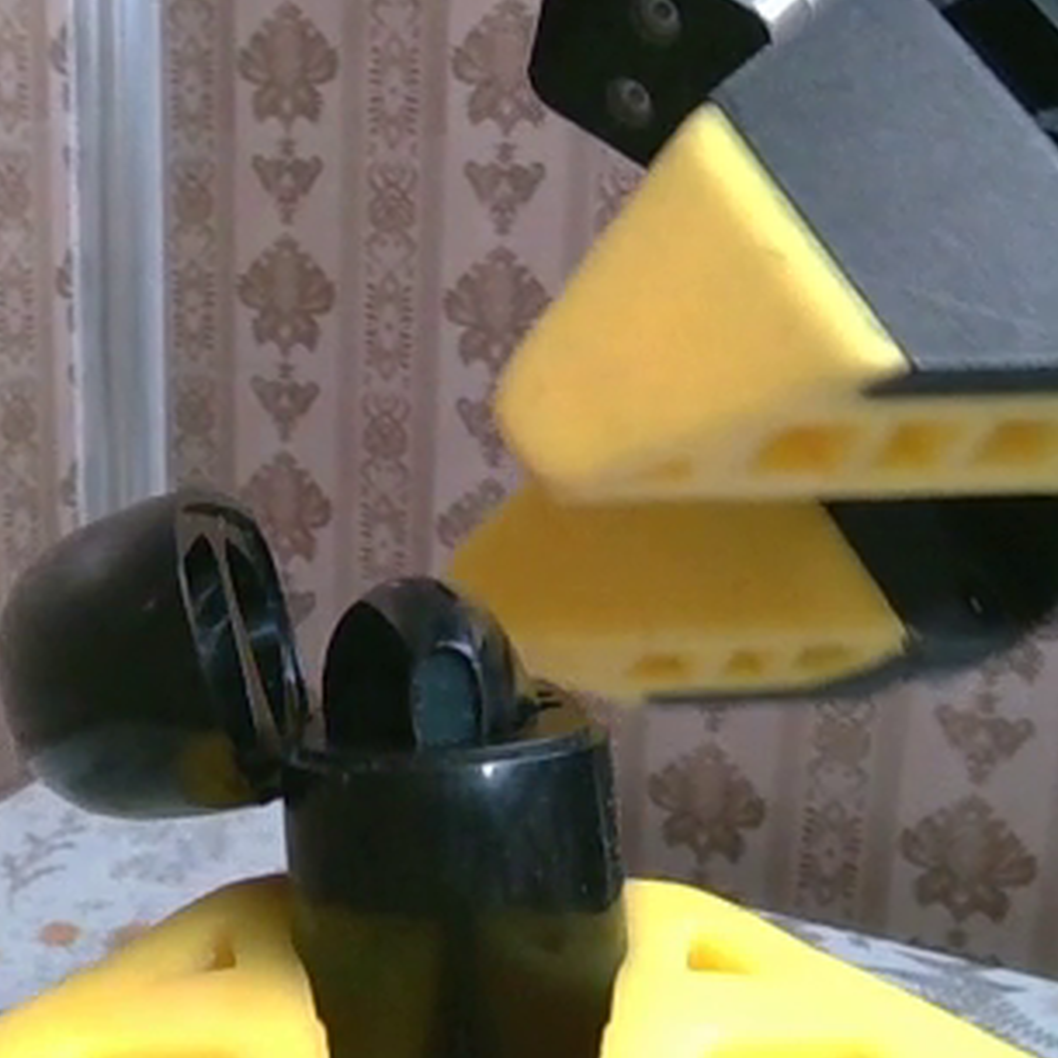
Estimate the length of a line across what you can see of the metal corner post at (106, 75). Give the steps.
Real size ≈ 5.3 cm
Edges: (74, 76), (160, 75)
Size in the image = √((160 - 74)² + (76 - 75)²) = 86 px
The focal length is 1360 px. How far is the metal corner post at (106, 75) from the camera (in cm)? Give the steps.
Distance from the camera = focal length × real size / size in the image = 1360 × 5.3 / 86 = 83.8 cm
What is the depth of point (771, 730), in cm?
74.8
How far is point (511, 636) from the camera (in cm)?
17.7
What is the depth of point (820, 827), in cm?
74.5
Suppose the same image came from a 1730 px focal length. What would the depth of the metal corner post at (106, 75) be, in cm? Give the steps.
Distance from the camera = focal length × real size / size in the image = 1730 × 5.3 / 86 = 106.6 cm
